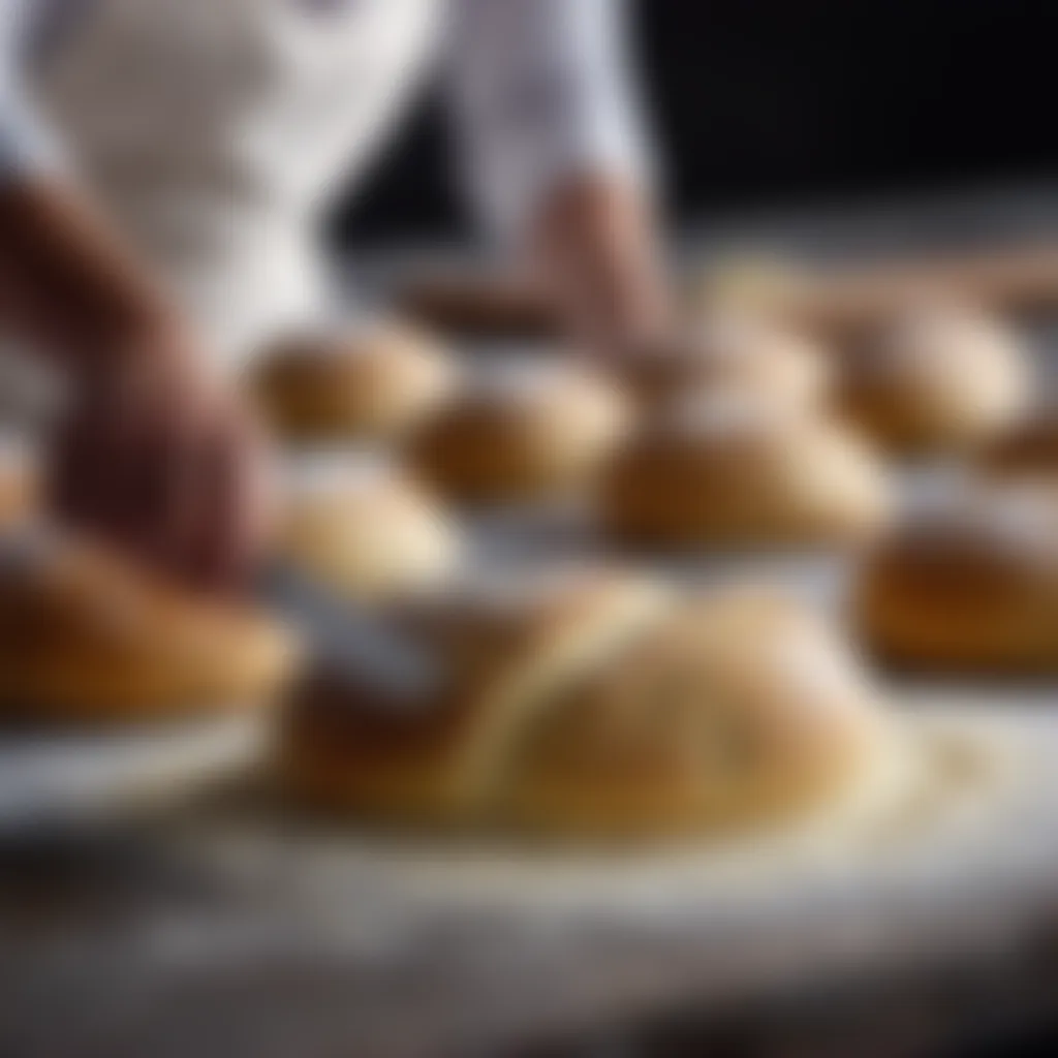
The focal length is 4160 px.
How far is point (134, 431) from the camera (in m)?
1.624
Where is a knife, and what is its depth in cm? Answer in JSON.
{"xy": [353, 641], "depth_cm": 156.3}
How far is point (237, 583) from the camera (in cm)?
166.8
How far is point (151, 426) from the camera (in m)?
1.625
